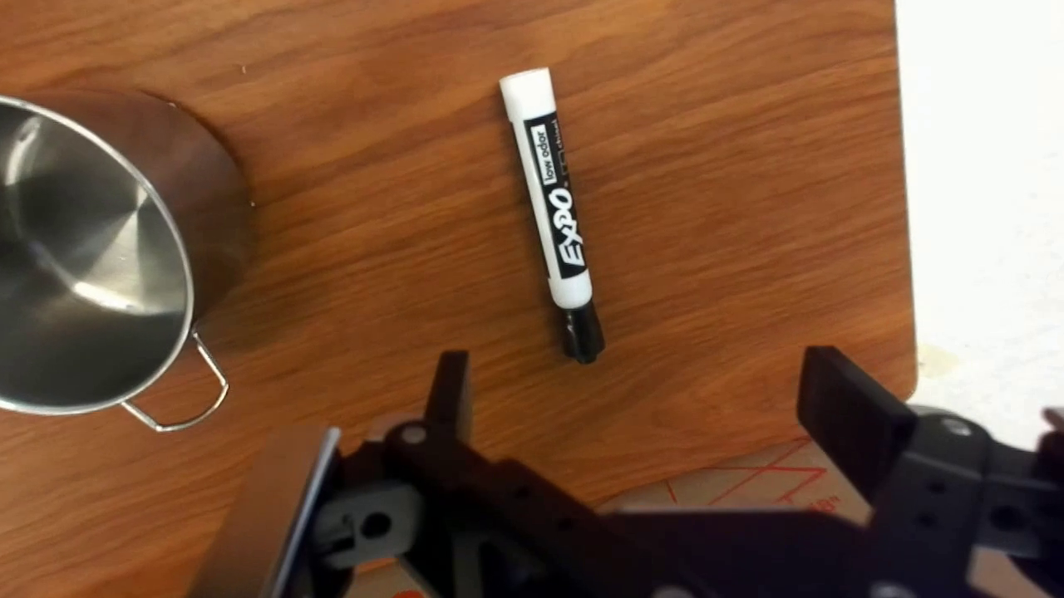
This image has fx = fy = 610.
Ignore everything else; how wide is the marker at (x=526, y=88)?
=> The marker at (x=526, y=88): about 1.6 cm.
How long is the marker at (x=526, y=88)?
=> Roughly 11.9 cm at its longest.
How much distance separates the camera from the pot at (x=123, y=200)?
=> 23.1 cm or so.
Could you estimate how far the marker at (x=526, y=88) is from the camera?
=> Depth: 21.6 cm.
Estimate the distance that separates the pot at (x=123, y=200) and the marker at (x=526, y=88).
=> Approximately 15.8 cm.
